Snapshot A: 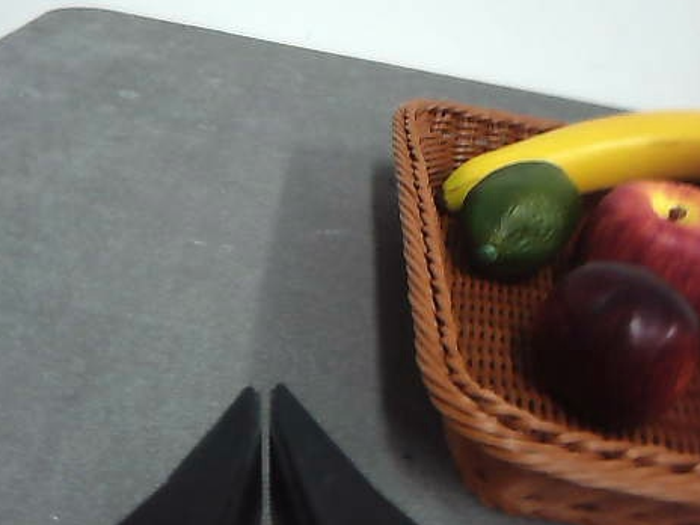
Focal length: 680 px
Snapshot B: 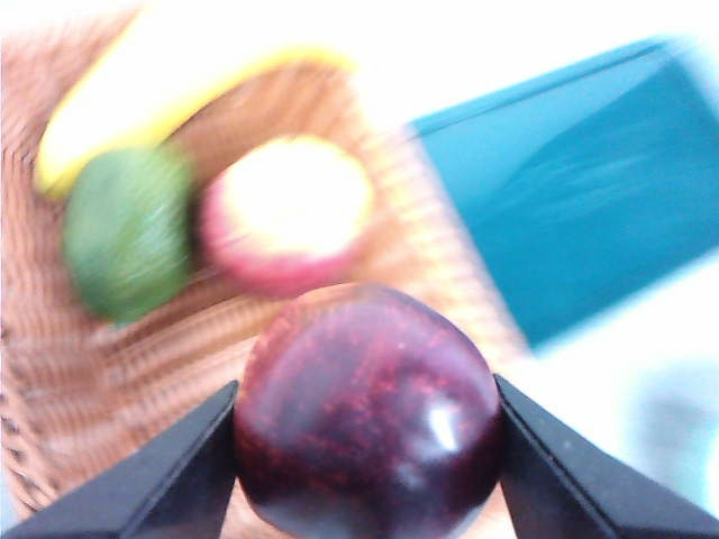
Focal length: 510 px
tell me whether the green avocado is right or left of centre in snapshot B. left
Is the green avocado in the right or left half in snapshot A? right
